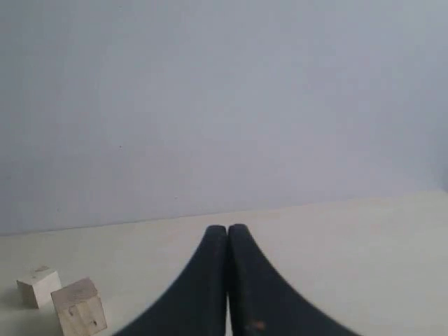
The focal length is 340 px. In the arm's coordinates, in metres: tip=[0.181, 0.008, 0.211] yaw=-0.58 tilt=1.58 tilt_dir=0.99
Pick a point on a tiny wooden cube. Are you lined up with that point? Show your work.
Tiny wooden cube: at (78, 306)
Going straight down, the gripper lands: below the picture
Error right in the picture: about -0.191 m
Error up in the picture: about 0.226 m
Picture right, in the arm's axes = (cos(yaw), sin(yaw)) = (cos(-0.58), sin(-0.58)) = (0.836, -0.548)
Picture up, in the arm's axes = (-sin(yaw), cos(yaw)) = (0.548, 0.836)
Move = error right * picture right + error up * picture up = -0.191 * (0.836, -0.548) + 0.226 * (0.548, 0.836) = (-0.036, 0.294) m
Target = tip + move = (0.181, 0.008) + (-0.036, 0.294) = (0.145, 0.302) m
Length of the move = sqrt((-0.036)^2 + 0.294^2) = 0.296 m
Lined up (within 0.02 m)? 0.296 >= 0.02, so no
